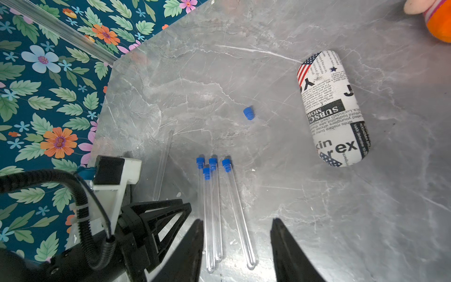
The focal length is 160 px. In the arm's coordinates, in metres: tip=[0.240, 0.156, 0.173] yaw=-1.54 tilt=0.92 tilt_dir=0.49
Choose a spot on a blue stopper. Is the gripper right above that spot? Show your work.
Blue stopper: at (248, 111)
Going straight down, the gripper lands at: (289, 209)
Error right in the picture ≈ -0.053 m
Error up in the picture ≈ 0.154 m
Picture right, in the arm's axes = (cos(yaw), sin(yaw)) = (cos(-1.54), sin(-1.54)) = (0.031, -1.000)
Picture up, in the arm's axes = (-sin(yaw), cos(yaw)) = (1.000, 0.031)
Move = error right × picture right + error up × picture up = -0.053 × (0.031, -1.000) + 0.154 × (1.000, 0.031) = (0.152, 0.058) m
Goal = tip + move = (0.240, 0.156) + (0.152, 0.058) = (0.392, 0.214) m
Length of the move = √(0.152² + 0.058²) = 0.163 m
Lined up (within 0.02 m)? 0.163 ≥ 0.02, so no
